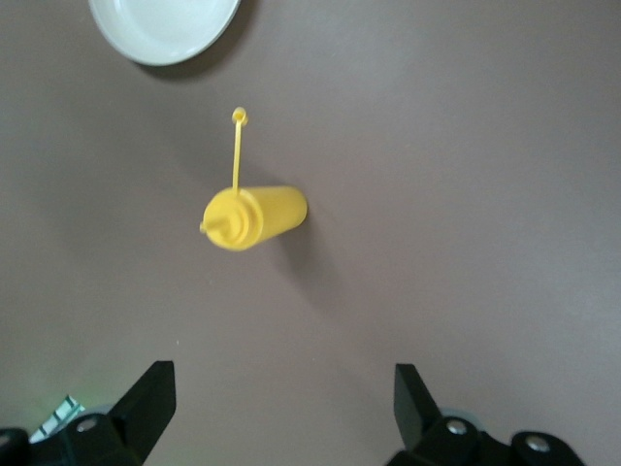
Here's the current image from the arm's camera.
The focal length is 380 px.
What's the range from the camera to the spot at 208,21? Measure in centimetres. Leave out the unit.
41.4
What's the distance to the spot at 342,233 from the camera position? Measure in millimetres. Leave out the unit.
408
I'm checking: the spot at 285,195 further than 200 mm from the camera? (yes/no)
yes
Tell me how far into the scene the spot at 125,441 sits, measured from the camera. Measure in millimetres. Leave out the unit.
112
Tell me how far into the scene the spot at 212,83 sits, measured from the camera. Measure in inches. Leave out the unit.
16.9
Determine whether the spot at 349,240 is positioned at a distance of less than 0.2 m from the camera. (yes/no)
no
